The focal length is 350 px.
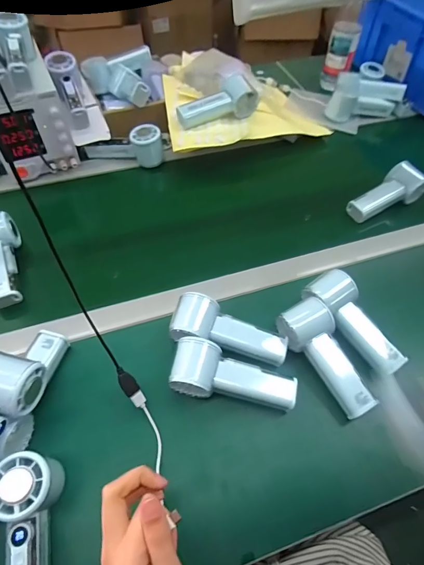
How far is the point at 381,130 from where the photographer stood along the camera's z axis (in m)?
0.849

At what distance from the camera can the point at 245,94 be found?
66.4 centimetres

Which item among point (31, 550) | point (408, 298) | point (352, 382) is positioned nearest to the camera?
point (31, 550)

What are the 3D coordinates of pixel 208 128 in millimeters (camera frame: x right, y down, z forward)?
(-8, -301, 678)

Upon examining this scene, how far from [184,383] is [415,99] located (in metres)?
0.895

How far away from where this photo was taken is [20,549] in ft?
1.029

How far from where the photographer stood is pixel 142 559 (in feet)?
0.788

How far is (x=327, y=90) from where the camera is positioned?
904 mm

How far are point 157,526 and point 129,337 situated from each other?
0.827ft

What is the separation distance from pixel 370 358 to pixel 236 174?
0.535 metres

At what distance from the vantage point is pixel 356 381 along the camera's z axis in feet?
1.385

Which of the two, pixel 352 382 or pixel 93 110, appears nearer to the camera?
pixel 352 382

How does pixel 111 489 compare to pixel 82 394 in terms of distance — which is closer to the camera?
pixel 111 489

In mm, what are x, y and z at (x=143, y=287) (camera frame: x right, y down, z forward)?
(-179, 13, 914)

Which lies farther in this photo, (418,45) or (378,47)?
(378,47)

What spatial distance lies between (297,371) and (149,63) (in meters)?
0.733

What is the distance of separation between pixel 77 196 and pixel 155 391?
0.485m

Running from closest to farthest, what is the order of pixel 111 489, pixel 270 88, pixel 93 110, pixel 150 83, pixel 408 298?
pixel 111 489, pixel 408 298, pixel 93 110, pixel 150 83, pixel 270 88

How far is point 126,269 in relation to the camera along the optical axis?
890 mm

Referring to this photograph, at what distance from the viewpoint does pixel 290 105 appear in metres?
0.854

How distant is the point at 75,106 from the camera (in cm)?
64.7

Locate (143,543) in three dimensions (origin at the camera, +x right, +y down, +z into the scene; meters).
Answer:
(-0.048, 0.183, 0.244)

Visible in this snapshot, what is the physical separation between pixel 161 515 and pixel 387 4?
1138 millimetres
